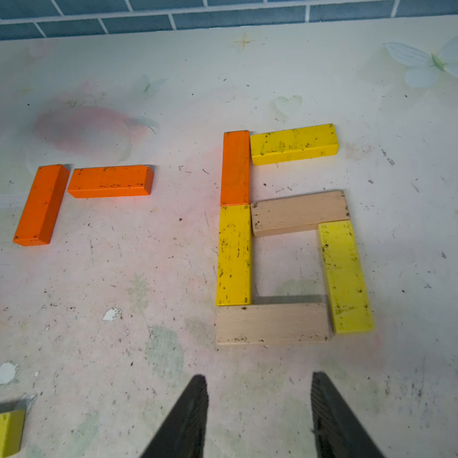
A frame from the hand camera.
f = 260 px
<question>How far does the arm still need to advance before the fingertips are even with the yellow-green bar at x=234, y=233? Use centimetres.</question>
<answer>Estimated 15.4 cm.</answer>
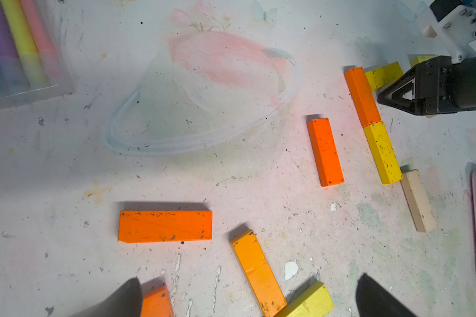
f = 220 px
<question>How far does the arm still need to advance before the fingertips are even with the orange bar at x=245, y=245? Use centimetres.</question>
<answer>Estimated 11.3 cm.</answer>
